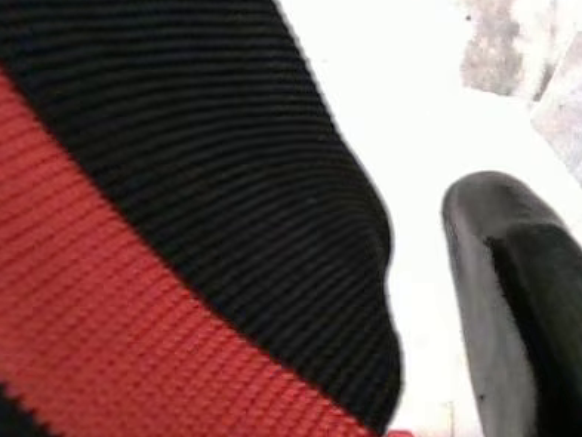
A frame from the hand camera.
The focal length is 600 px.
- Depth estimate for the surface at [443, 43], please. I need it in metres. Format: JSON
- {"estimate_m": 0.841}
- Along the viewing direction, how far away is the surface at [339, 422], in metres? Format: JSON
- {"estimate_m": 0.061}
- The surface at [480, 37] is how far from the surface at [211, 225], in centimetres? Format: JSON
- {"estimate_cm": 88.9}
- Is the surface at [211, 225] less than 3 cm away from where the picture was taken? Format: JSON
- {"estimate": false}
